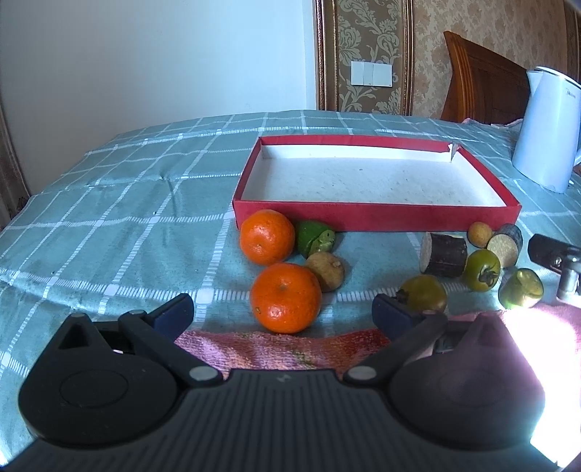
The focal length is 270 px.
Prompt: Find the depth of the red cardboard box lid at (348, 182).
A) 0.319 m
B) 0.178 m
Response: A) 0.319 m

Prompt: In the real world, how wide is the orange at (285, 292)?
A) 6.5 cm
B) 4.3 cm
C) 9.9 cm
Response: B) 4.3 cm

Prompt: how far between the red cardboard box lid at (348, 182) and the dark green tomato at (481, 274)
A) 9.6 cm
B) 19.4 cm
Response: B) 19.4 cm

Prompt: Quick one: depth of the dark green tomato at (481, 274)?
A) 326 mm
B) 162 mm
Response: B) 162 mm

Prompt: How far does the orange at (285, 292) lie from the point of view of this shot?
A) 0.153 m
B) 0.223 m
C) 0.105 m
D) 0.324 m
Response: A) 0.153 m

